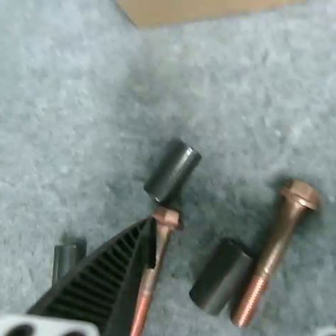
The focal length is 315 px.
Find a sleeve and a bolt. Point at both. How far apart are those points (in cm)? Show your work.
Sleeve: pixel (220, 284), depth ~ 14.4 cm
Bolt: pixel (276, 246), depth ~ 14.5 cm
Gap across the image ~ 3.1 cm
Depth gap = 14.5 - 14.4 = 0.1 cm
Straight-line distance = sqrt(gap across the image**2 + depth gap**2) = sqrt(3.1**2 + 0.1**2) = 3.1 cm
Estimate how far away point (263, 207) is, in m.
0.16
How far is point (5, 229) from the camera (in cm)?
22.1
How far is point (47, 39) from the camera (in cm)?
24.4
